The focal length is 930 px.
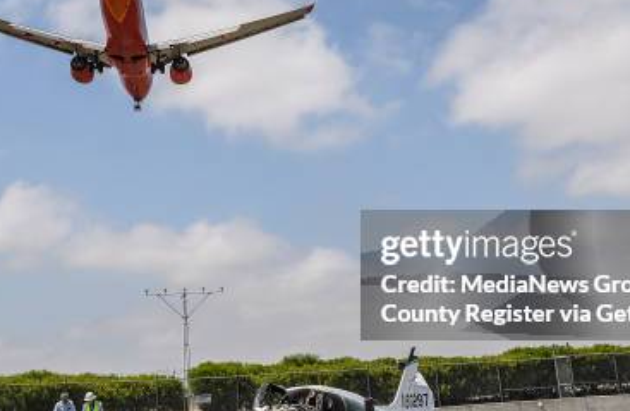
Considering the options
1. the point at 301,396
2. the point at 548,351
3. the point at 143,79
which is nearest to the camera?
the point at 301,396

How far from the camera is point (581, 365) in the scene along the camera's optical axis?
35.5m

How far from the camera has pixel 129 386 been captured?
33.2 meters

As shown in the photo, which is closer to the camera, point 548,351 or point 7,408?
point 7,408

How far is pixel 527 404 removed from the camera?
93.7 feet

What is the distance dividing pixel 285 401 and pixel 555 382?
1918 cm

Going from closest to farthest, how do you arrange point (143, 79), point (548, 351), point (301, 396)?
point (301, 396), point (143, 79), point (548, 351)

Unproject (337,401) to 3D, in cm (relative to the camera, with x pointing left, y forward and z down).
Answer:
(-43, 1848, 383)

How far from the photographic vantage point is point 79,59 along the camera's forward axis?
30.5m

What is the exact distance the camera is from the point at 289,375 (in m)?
35.1

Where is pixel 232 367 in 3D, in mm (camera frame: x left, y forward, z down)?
(3435, 38794, 6680)

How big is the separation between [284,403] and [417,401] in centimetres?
735

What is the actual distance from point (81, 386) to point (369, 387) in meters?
10.1

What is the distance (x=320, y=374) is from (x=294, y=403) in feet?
54.1

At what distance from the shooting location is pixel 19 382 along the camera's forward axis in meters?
33.2

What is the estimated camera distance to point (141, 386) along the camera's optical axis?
1308 inches

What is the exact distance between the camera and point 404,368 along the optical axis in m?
24.1

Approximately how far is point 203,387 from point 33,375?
25.4 feet

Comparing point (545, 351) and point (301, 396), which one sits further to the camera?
point (545, 351)

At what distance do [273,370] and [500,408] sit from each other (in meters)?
10.8

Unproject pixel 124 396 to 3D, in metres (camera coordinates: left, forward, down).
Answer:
(6.78, 33.08, 6.76)

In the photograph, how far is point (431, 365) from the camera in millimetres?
35190

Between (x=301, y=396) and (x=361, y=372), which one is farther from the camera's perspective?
(x=361, y=372)
